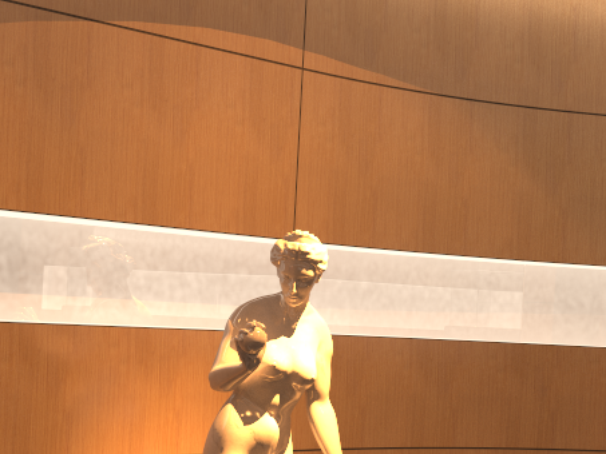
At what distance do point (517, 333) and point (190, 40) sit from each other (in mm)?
2164

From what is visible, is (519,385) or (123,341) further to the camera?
(519,385)

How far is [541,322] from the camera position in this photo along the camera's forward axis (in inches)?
228

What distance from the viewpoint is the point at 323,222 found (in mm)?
5265

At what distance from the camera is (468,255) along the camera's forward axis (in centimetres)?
567

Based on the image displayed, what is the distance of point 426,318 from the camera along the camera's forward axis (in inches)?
219

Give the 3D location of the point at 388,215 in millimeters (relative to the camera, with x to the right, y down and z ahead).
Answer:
(394, -50, 5478)

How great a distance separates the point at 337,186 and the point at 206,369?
1057mm

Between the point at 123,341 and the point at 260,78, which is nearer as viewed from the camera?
the point at 123,341

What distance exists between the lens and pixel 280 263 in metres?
4.26

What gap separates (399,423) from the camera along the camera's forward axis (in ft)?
17.9

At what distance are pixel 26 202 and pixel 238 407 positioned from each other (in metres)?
1.08

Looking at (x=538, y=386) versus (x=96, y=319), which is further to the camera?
(x=538, y=386)

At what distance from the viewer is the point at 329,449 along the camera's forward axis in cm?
435

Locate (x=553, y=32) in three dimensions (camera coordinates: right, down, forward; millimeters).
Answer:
(1221, -945, 5887)

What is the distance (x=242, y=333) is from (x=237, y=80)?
55.4 inches

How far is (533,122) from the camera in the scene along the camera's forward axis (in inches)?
230

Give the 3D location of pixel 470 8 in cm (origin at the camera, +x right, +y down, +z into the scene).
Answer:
(79, -103, 573)

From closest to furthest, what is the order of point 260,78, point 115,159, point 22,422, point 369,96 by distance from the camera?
point 22,422
point 115,159
point 260,78
point 369,96

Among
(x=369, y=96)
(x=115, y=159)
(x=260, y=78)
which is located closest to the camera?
(x=115, y=159)

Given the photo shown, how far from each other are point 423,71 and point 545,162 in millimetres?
780

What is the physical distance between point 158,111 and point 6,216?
78 centimetres

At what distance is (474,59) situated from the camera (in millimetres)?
5732
